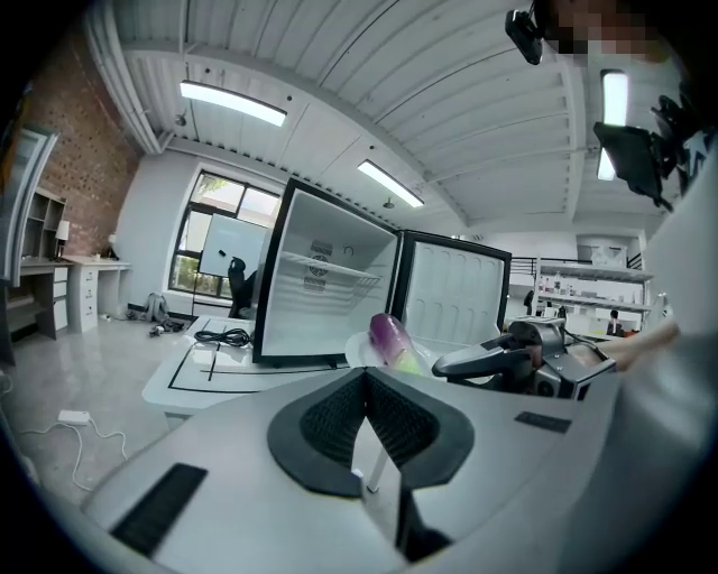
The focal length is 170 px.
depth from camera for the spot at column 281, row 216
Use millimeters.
The spot at column 281, row 216 sits about 370 millimeters away.

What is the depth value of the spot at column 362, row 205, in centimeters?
Approximately 370.7 centimeters.

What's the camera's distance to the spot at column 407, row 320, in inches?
21.8 inches or so.

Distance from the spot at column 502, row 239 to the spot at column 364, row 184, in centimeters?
Around 369.1 centimeters.

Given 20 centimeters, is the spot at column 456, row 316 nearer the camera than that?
no

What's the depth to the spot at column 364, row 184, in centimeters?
I'd say 286.3 centimeters.

